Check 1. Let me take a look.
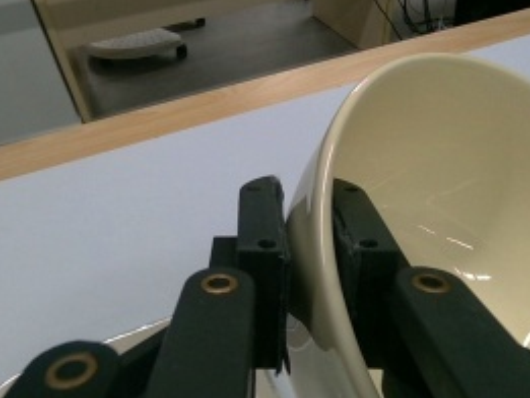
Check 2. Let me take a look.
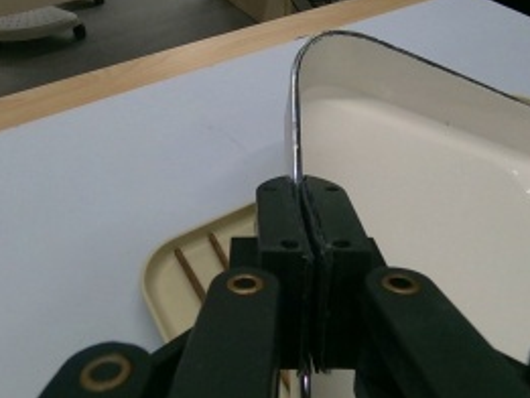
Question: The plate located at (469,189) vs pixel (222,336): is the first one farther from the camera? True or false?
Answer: true

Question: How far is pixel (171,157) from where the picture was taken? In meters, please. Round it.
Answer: 0.37 m

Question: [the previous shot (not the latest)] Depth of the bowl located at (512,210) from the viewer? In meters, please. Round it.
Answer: 0.14 m

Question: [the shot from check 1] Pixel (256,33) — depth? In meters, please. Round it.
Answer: 1.98 m

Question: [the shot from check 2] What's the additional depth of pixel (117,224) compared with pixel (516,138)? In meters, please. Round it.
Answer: 0.10 m

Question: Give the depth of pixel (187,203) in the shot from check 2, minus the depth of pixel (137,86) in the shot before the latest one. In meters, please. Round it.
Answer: -1.38 m

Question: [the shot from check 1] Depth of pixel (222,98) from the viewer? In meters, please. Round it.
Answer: 0.51 m

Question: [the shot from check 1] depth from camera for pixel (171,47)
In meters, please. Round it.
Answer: 1.83 m

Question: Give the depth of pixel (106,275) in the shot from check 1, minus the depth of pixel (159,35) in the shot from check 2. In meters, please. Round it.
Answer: -1.44 m

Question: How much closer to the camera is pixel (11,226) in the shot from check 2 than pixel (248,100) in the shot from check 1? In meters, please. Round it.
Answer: 0.19 m

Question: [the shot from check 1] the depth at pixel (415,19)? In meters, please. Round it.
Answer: 1.74 m

